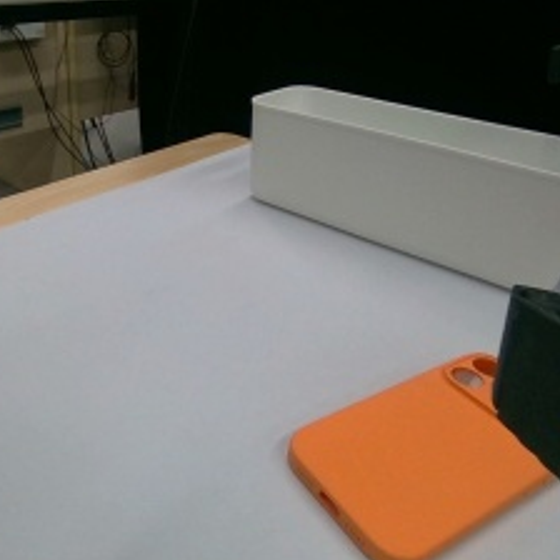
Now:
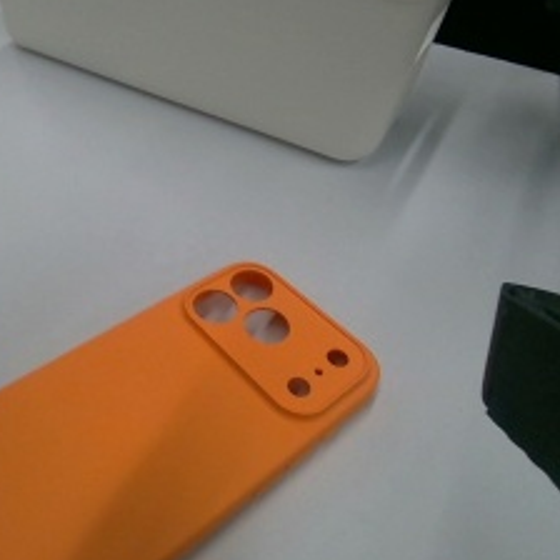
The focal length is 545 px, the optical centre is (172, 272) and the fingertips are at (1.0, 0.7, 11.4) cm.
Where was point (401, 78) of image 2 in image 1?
out of view
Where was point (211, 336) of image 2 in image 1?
[473, 395]
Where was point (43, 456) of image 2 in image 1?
[378, 452]
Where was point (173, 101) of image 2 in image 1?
[386, 245]
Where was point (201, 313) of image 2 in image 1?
[460, 381]
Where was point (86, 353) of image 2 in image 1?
[388, 397]
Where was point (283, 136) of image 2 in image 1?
[477, 273]
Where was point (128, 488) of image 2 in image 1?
[440, 477]
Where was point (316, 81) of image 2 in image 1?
[508, 236]
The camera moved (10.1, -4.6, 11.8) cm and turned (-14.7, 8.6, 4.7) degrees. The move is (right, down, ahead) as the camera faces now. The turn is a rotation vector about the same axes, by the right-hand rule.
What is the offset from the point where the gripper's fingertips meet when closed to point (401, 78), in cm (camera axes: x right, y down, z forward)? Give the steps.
Match in image 1: out of view, so can't triangulate
Estimated depth ≈ 26.0 cm
Right of the camera ≈ 11.0 cm
Down from the camera ≈ -9.4 cm
From the fingertips = (right, down, depth) - fingertips = (11.0, -9.4, 26.0) - (1.0, 0.7, 11.4) = (10.0, -10.1, 14.6) cm
Would closing now pinch that exact spot? no
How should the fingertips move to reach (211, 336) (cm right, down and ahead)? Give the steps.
Match in image 1: (473, 395)
Lens distortion: small
With the camera's turn undone = (473, 395) rotated by (14.7, -8.6, -4.7) degrees = (372, 230)
Shift in x = 372 - 211 = 161 px
Pixels from centre = 372 - 172 = 200 px
Depth = (focal length × move right - pixels from centre × move ahead) / shift = (545 × 10.1 - 200 × 11.8) / 161 = (5504.5 - 2360) / 161 = 3144.5 / 161 = 19.5 cm
Right of the camera = (x - centre x) × depth / focal length = (211 - 172) × 19.5 / 545 = 1.4 cm
Down from the camera = (y - centre y) × depth / focal length = (336 - 272) × 19.5 / 545 = 2.3 cm
From the fingertips = (right, down, depth) - fingertips = (1.4, 2.3, 19.5) - (1.0, 0.7, 11.4) = (0.4, 1.6, 8.1) cm
Would closing now pinch that exact spot? no
